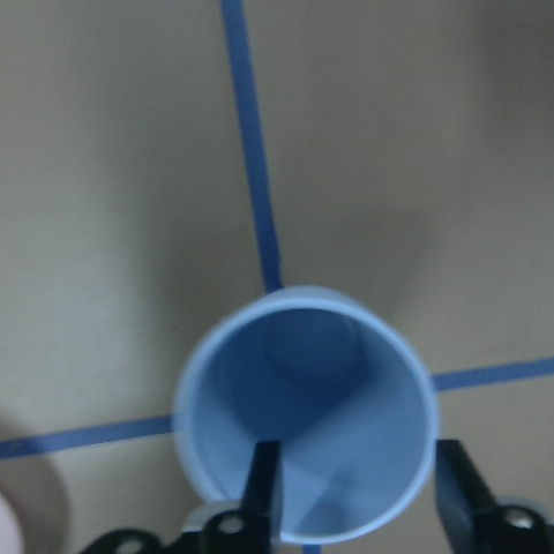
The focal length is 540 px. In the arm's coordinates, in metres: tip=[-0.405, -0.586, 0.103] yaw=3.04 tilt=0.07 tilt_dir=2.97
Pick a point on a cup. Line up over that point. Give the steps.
Cup: pixel (304, 369)
Going straight down, the gripper lands at: (326, 369)
Error right in the picture ≈ -0.011 m
Error up in the picture ≈ 0.000 m
Picture right, in the arm's axes = (cos(yaw), sin(yaw)) = (cos(3.04), sin(3.04)) = (-0.995, 0.101)
Picture up, in the arm's axes = (-sin(yaw), cos(yaw)) = (-0.101, -0.995)
Move = error right × picture right + error up × picture up = -0.011 × (-0.995, 0.101) + 0.000 × (-0.101, -0.995) = (0.011, -0.001) m
Goal = tip + move = (-0.405, -0.586) + (0.011, -0.001) = (-0.394, -0.587) m
Length of the move = √(0.011² + (-0.001)²) = 0.011 m
Lined up already (within 0.02 m)? 0.011 < 0.02, so yes
